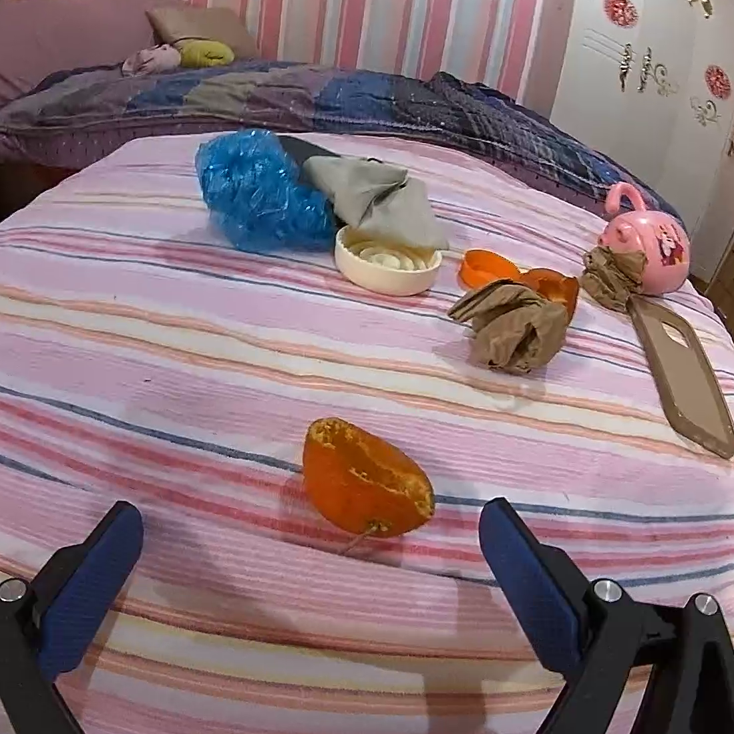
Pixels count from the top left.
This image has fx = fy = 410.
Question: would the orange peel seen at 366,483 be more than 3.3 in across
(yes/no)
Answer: no

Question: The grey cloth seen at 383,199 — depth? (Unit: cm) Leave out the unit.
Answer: 23.3

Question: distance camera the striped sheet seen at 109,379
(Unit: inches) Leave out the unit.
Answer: 6.0

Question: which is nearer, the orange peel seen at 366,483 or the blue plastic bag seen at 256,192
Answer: orange peel

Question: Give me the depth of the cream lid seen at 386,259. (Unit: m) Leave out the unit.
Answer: 0.220

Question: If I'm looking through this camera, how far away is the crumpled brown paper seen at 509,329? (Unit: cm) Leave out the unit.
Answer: 16.4

